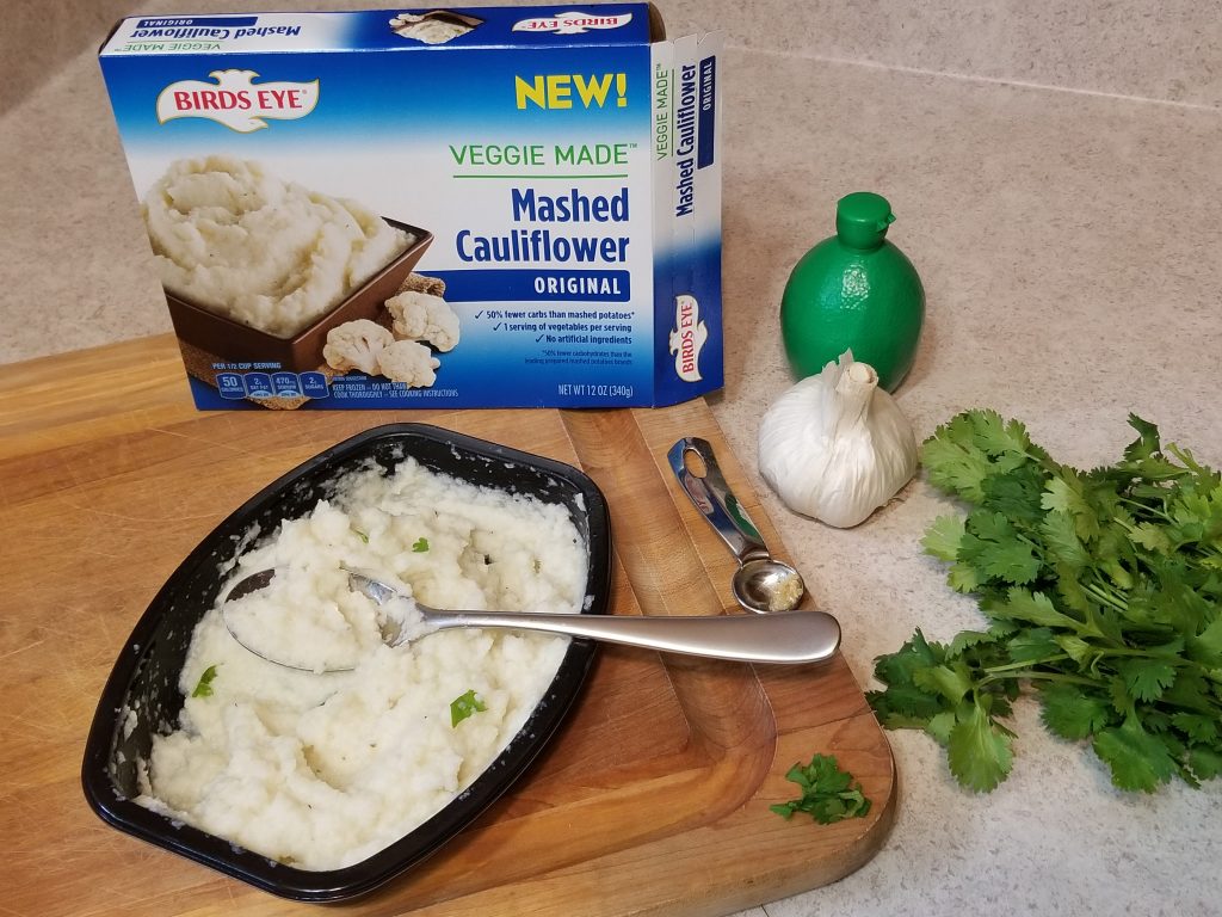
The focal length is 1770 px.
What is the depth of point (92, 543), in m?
0.59
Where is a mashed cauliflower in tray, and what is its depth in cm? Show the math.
Location: (395, 697)
Edge pixels: (197, 825), (542, 503)
Span in pixels = √((542 - 197)² + (825 - 503)²) = 472 px
Real span ≈ 14.3 cm
Distance from the camera = focal length × real span / span in pixels = 1770 × 14.3 / 472 = 53.6 cm
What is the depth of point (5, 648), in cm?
56.2
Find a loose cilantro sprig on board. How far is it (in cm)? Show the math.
Location: (824, 793)
Edge pixels: (784, 777), (869, 802)
Span in pixels = √((869 - 784)² + (802 - 777)²) = 89 px
Real span ≈ 2.5 cm
Distance from the camera = focal length × real span / span in pixels = 1770 × 2.5 / 89 = 49.7 cm
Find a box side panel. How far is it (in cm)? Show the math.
Location: (689, 220)
Edge pixels: (684, 400), (689, 37)
Span in pixels = √((689 - 684)² + (400 - 37)²) = 363 px
Real span ≈ 12.1 cm
Distance from the camera = focal length × real span / span in pixels = 1770 × 12.1 / 363 = 59.0 cm
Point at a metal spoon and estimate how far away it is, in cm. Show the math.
Location: (608, 628)
Edge pixels: (221, 609), (837, 644)
Span in pixels = √((837 - 221)² + (644 - 609)²) = 617 px
Real span ≈ 18.2 cm
Distance from the camera = focal length × real span / span in pixels = 1770 × 18.2 / 617 = 52.2 cm
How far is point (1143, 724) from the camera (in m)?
0.51
